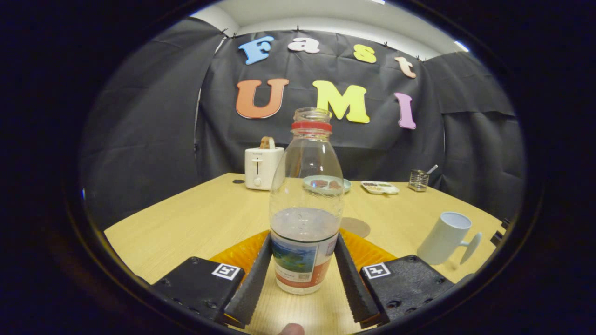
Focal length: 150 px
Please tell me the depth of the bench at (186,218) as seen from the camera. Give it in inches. 11.0 in
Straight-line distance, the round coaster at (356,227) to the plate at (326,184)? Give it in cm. 27.3 cm
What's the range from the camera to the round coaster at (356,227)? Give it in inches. 12.5 in
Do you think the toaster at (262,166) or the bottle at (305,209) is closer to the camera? the bottle
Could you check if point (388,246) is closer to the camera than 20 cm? no
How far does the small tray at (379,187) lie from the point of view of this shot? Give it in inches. 23.4 in
